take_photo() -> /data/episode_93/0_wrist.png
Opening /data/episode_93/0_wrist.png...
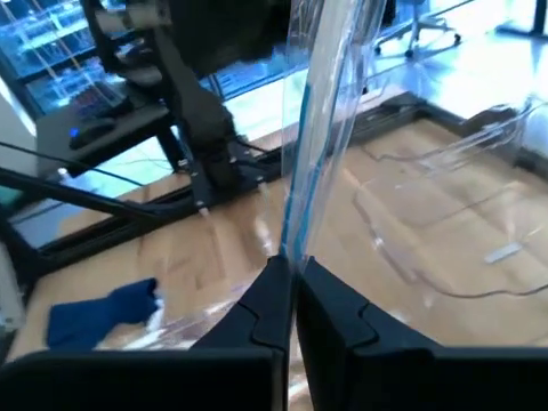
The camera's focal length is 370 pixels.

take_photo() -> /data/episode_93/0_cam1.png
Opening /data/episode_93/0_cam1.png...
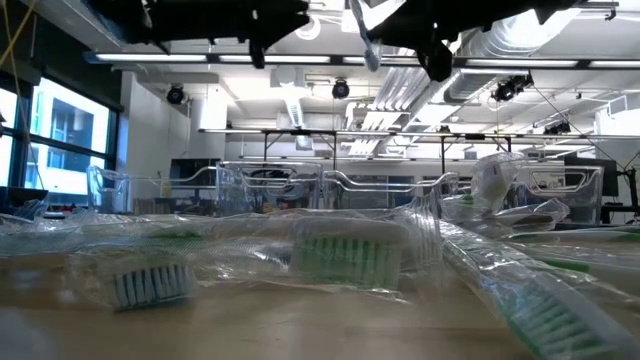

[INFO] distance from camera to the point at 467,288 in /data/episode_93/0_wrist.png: 0.38 m
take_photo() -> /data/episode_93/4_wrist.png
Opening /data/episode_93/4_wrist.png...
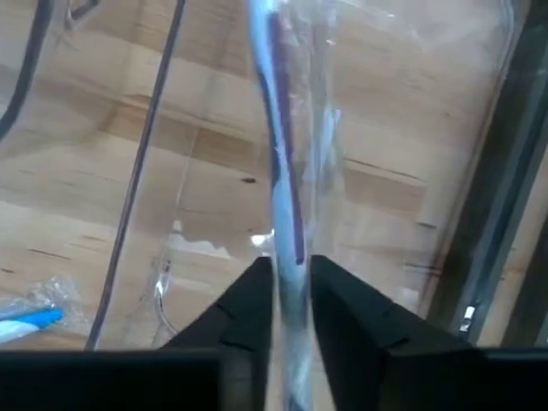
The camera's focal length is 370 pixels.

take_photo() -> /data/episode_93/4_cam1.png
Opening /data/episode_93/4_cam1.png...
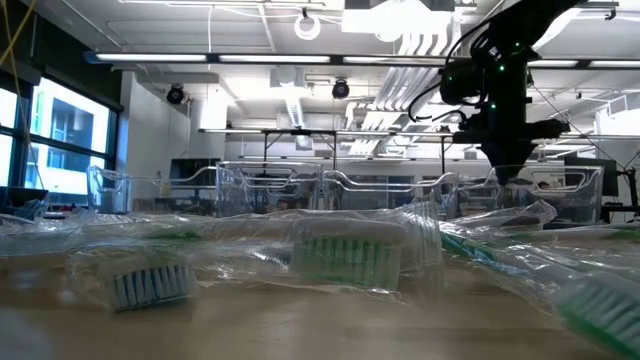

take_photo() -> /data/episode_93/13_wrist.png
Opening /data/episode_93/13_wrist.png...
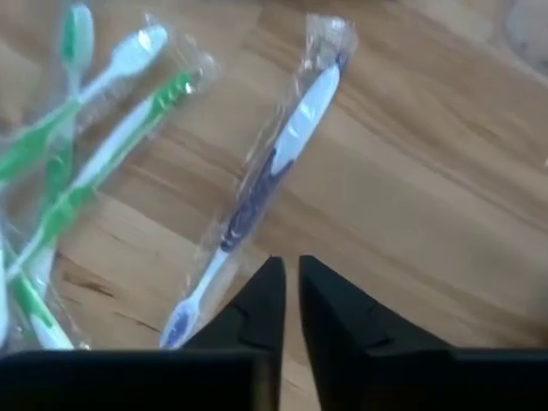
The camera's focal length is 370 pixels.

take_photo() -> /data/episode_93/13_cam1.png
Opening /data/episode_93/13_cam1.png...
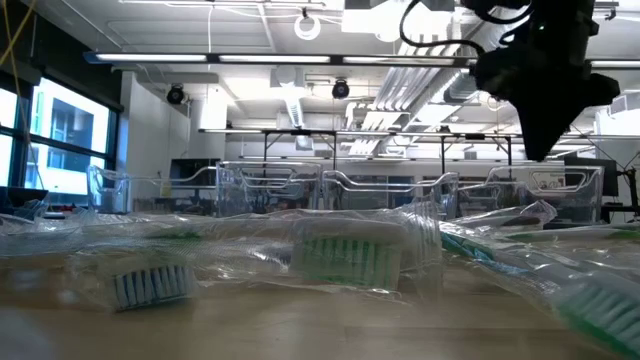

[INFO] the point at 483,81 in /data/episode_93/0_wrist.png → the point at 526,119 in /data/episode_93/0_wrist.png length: 2.39 m
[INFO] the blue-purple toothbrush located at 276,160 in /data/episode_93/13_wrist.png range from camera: 0.19 m
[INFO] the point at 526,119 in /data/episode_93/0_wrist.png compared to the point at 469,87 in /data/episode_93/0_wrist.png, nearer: The point at 526,119 in /data/episode_93/0_wrist.png
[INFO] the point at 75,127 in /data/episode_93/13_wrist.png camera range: 0.18 m
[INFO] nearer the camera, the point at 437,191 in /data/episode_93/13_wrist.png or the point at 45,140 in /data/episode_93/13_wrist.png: The point at 45,140 in /data/episode_93/13_wrist.png
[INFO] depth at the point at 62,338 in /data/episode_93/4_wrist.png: 0.18 m
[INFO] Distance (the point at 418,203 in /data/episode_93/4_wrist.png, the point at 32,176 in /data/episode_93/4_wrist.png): 0.20 m
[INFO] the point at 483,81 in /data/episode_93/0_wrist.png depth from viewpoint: 2.54 m
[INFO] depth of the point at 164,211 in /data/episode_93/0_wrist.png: 0.63 m
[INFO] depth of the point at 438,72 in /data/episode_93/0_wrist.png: 2.86 m
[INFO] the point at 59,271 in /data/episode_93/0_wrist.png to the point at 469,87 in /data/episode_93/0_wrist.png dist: 2.73 m
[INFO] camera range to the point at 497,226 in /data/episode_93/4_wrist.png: 0.20 m
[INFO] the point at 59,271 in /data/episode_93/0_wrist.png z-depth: 0.62 m
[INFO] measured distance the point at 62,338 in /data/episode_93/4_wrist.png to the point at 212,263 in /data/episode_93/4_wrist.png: 0.08 m
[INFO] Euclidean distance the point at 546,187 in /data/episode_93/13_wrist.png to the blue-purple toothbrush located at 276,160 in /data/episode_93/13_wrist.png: 0.15 m
